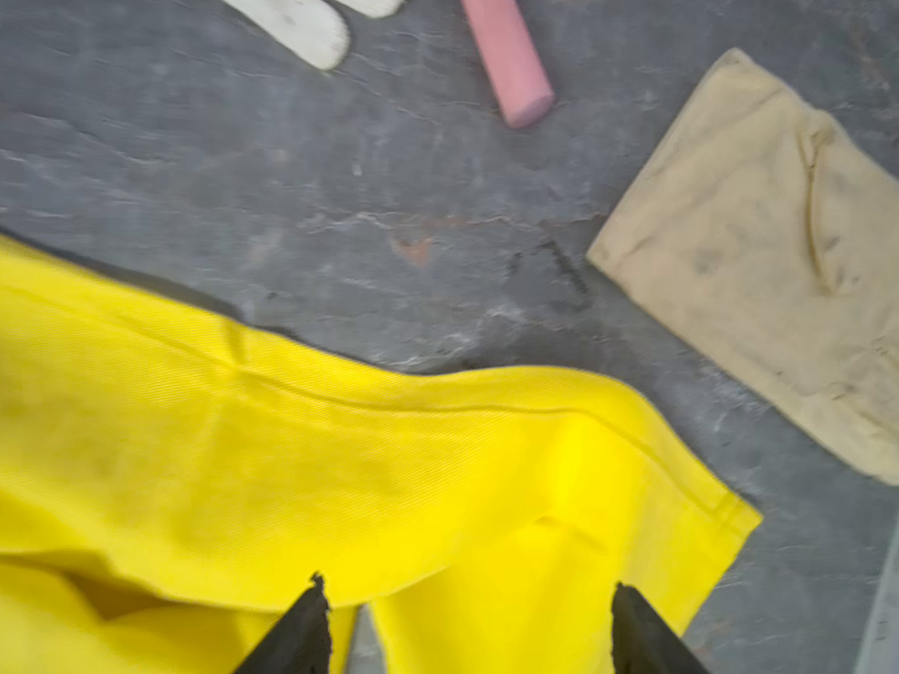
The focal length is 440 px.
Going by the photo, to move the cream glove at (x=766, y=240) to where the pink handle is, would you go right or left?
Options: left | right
left
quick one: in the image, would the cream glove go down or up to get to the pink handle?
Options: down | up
up
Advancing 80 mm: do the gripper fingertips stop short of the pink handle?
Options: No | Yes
Yes
